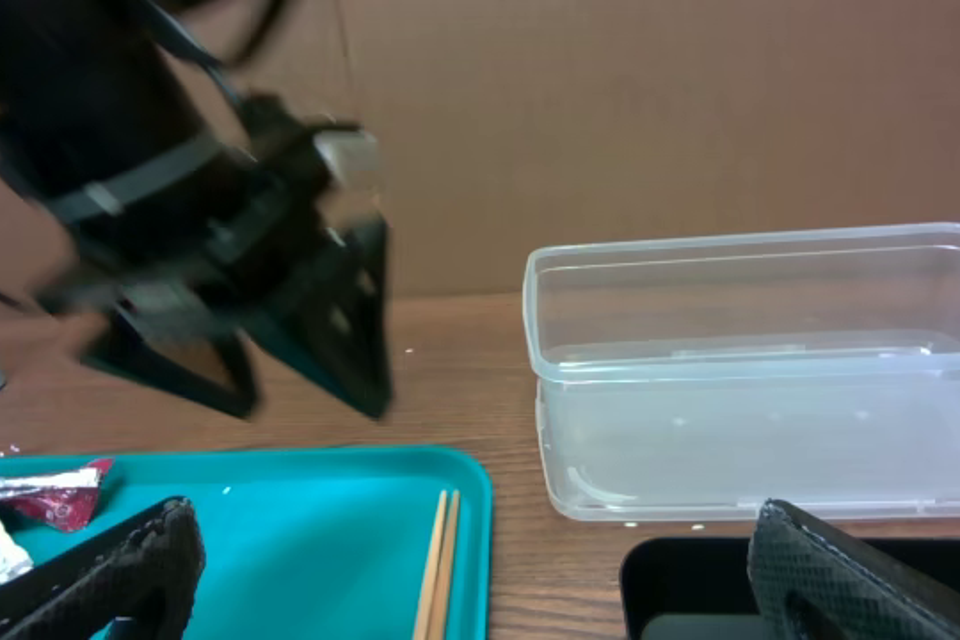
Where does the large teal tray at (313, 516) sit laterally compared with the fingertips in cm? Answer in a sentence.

It comes to 10.0 cm to the left.

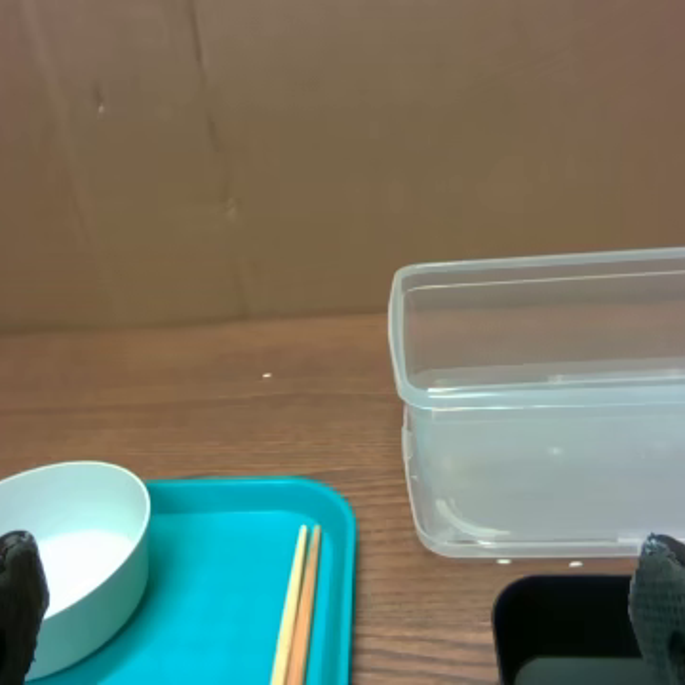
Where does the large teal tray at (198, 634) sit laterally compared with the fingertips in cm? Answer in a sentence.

It comes to 6.8 cm to the left.

